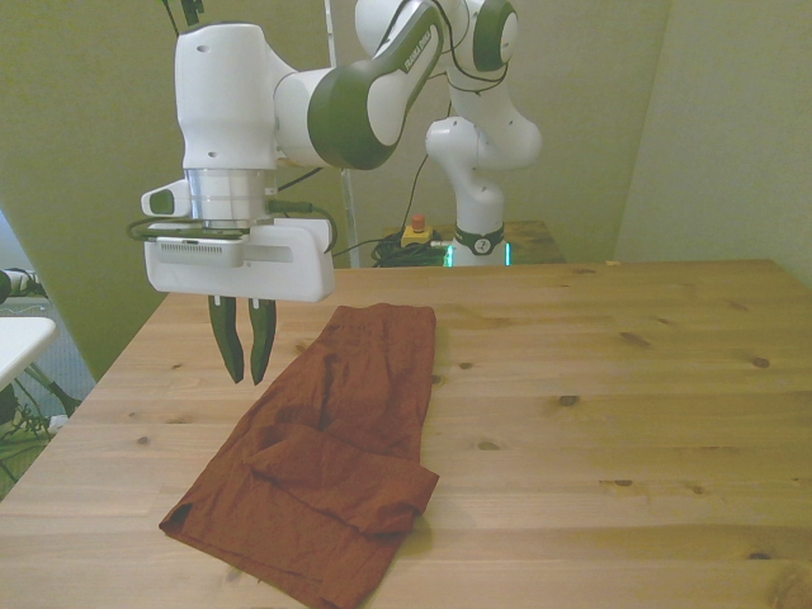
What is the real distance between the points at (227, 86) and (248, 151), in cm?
5.5
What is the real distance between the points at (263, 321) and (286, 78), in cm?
24.7
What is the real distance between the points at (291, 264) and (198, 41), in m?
0.203
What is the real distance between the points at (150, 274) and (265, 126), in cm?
20.2
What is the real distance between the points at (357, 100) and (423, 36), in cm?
15.5
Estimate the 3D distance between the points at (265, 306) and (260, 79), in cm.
21.3
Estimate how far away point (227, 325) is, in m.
0.518
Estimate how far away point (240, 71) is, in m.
0.427
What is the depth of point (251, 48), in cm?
43.2
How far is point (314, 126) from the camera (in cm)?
46.0
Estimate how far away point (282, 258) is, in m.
0.476
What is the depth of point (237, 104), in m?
0.430
